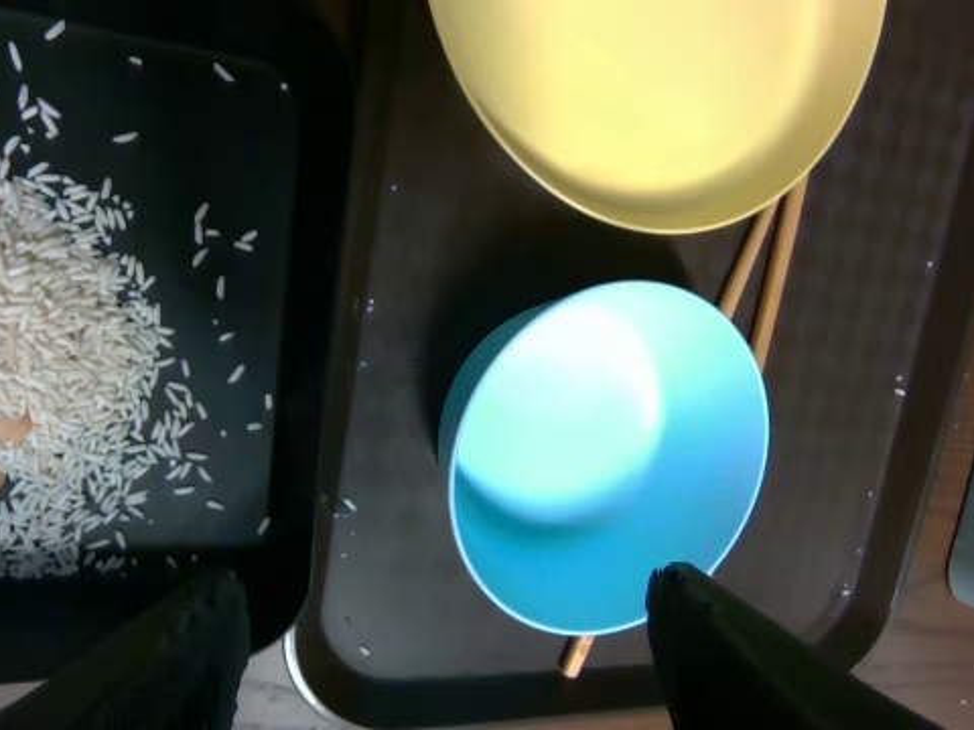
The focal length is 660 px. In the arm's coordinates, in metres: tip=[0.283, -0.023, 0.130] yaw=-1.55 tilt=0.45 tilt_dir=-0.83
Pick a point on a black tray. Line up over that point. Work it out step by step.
Black tray: pixel (242, 149)
Spot straight below the gripper: (312, 416)
Error right in the picture ~ -0.016 m
Error up in the picture ~ 0.081 m
Picture right, in the arm's axes = (cos(yaw), sin(yaw)) = (cos(-1.55), sin(-1.55)) = (0.021, -1.000)
Picture up, in the arm's axes = (-sin(yaw), cos(yaw)) = (1.000, 0.021)
Move = error right * picture right + error up * picture up = -0.016 * (0.021, -1.000) + 0.081 * (1.000, 0.021) = (0.081, 0.018) m
Target = tip + move = (0.283, -0.023) + (0.081, 0.018) = (0.364, -0.005) m
Length of the move = sqrt(0.081**2 + 0.018**2) = 0.083 m
Lined up to begin with (within 0.02 m)? 0.083 >= 0.02, so no
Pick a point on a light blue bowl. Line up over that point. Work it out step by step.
Light blue bowl: pixel (603, 428)
Spot straight below the gripper: (312, 416)
Error right in the picture ~ 0.117 m
Error up in the picture ~ -0.018 m
Picture right, in the arm's axes = (cos(yaw), sin(yaw)) = (cos(-1.55), sin(-1.55)) = (0.021, -1.000)
Picture up, in the arm's axes = (-sin(yaw), cos(yaw)) = (1.000, 0.021)
Move = error right * picture right + error up * picture up = 0.117 * (0.021, -1.000) + (-0.018) * (1.000, 0.021) = (-0.016, -0.117) m
Target = tip + move = (0.283, -0.023) + (-0.016, -0.117) = (0.267, -0.140) m
Length of the move = sqrt((-0.016)**2 + (-0.117)**2) = 0.118 m
Lined up to begin with (within 0.02 m)? 0.118 >= 0.02, so no
